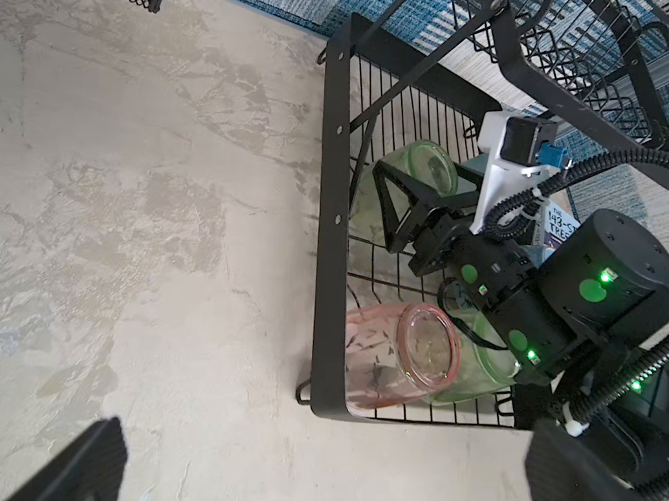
1. Is the gripper to the left of the green tumbler at (x=474, y=367) in the image? Answer yes or no.
yes
2. Ignoring left-right and up-down, how far ahead of the fingers along the gripper's pointing direction is the peach-pink cup at (x=374, y=360)? (Unit: m)
The peach-pink cup at (x=374, y=360): 0.188m.
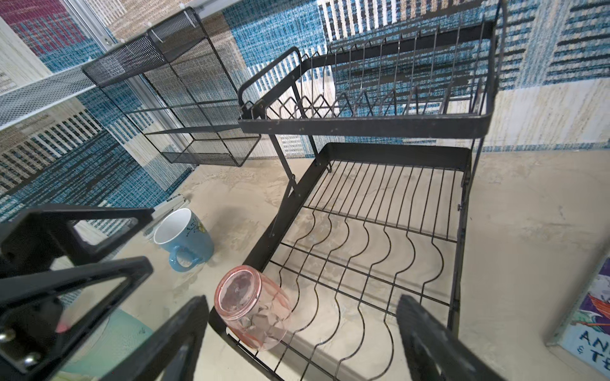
3. Is the gripper to the left of the translucent peach-pink cup at (x=253, y=306) in the image? Answer yes or no.
no
4. Ignoring left-right and up-down, how far ahead of the fingers along the gripper's pointing direction is the light-blue mug at (x=185, y=239)? (Unit: m)
The light-blue mug at (x=185, y=239): 0.271m.
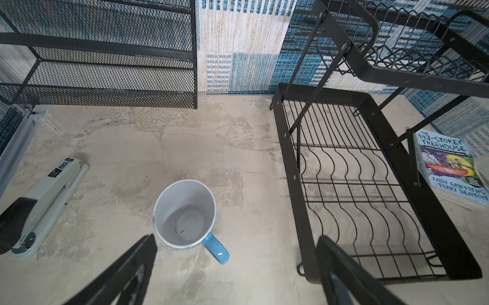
5. Is the gripper to the left of the black dish rack at (x=287, y=158) in the image? Answer yes or no.
yes
6. Ignoring left-right and up-down, how far ahead of the fingers along the gripper's pointing direction is the stapler at (x=45, y=200)? (Unit: m)
The stapler at (x=45, y=200): 0.139m.
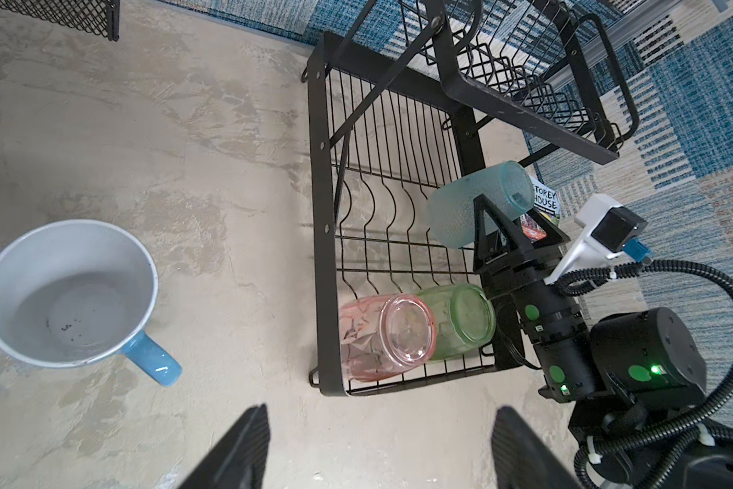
7. Is the gripper to the left of the teal cup in the image? Answer yes or no.
yes
8. Ignoring left-right and up-down, how far ahead of the fingers along the gripper's pointing direction is the teal cup? (Unit: m)
The teal cup: 0.332m.
